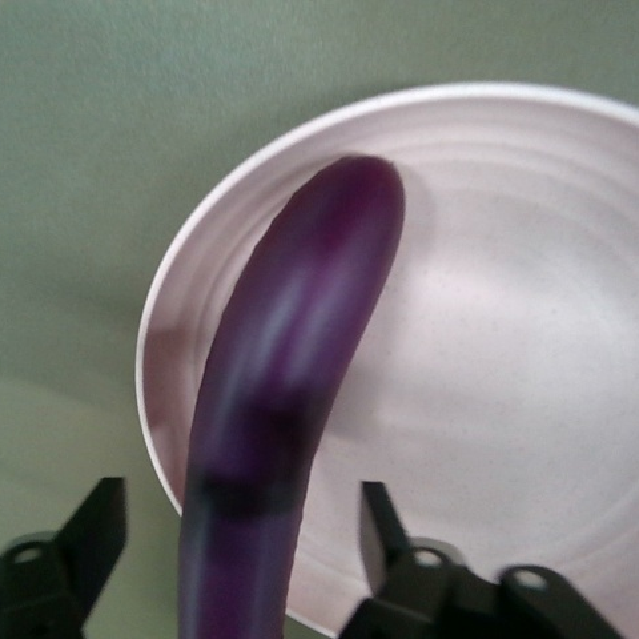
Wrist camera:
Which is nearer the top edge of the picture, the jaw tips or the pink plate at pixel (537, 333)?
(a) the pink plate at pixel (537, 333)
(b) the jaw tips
(a)
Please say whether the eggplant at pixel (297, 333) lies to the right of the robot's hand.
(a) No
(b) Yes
(b)
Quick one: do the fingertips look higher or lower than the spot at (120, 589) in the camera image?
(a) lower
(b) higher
(b)
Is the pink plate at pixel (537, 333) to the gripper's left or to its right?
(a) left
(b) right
(b)
